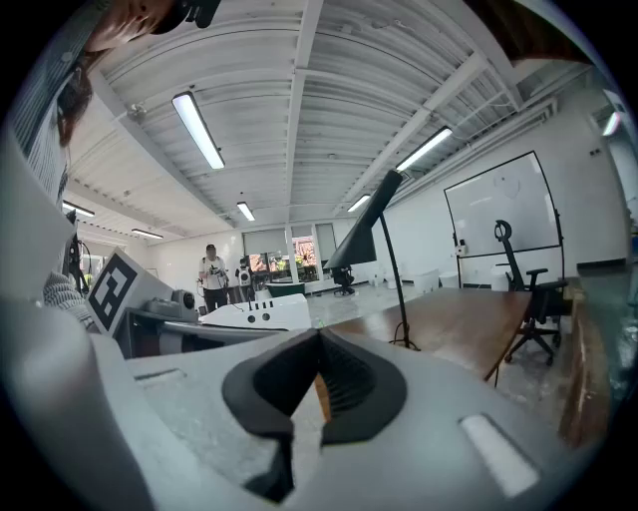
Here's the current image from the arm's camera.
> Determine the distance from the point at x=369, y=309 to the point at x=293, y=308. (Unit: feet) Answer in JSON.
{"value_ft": 5.4}
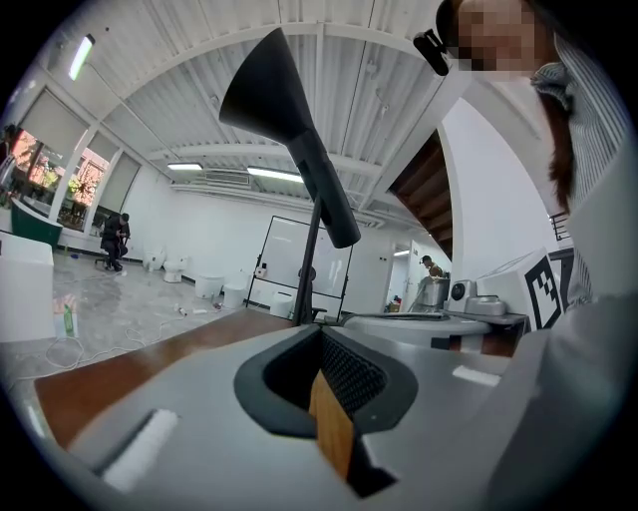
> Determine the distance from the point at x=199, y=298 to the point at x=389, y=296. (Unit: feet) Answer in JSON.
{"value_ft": 14.8}
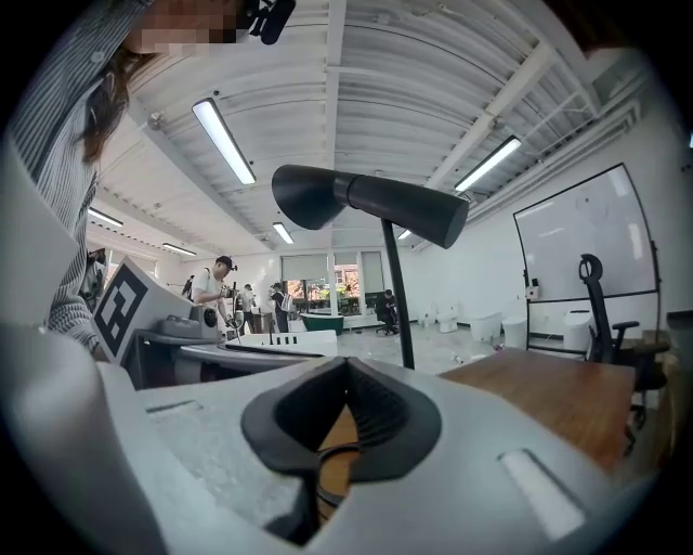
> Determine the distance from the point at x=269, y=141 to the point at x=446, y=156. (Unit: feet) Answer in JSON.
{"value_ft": 8.1}
